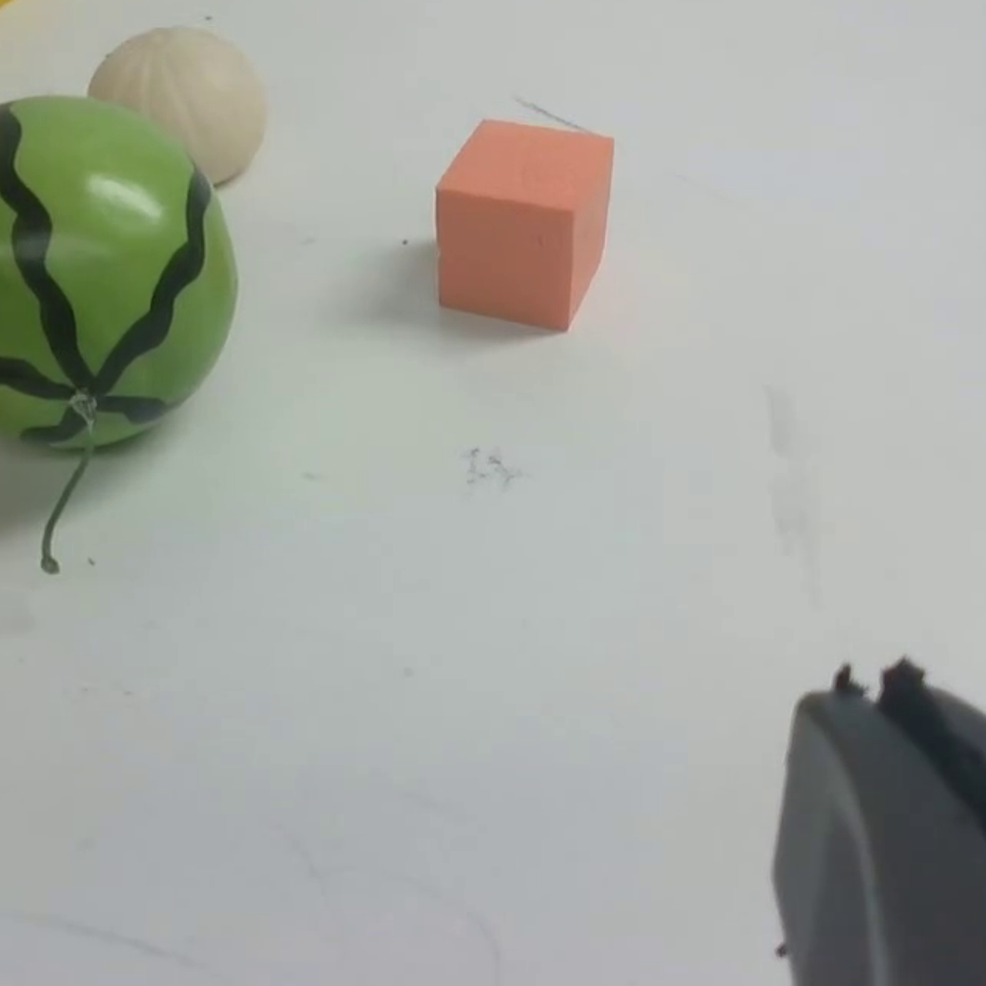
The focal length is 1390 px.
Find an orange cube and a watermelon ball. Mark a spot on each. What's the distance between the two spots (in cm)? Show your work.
Orange cube: pixel (522, 189), depth ≈ 32.3 cm
Watermelon ball: pixel (59, 251), depth ≈ 27.1 cm
Gap across the image ≈ 10.0 cm
Depth gap = 32.3 - 27.1 = 5.2 cm
Straight-line distance = √(gap across the image² + depth gap²) = √(10.0² + 5.2²) = 11.3 cm
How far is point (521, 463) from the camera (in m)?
0.30
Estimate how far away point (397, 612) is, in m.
0.28
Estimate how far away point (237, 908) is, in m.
0.23
